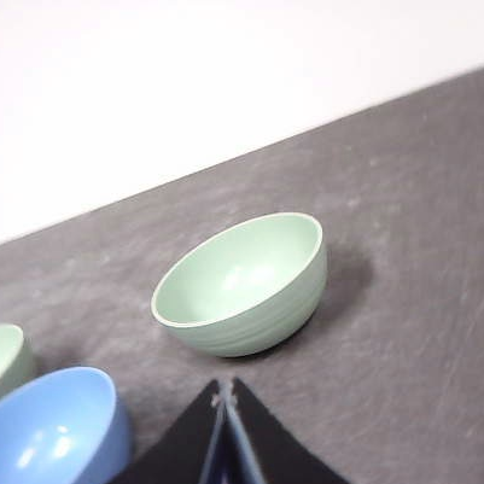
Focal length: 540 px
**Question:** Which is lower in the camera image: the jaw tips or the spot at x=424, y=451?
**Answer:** the spot at x=424, y=451

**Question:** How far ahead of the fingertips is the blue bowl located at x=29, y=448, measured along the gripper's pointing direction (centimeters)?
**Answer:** 20.3

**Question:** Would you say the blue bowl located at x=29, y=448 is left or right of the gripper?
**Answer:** left

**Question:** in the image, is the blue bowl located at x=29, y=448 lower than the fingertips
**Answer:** yes

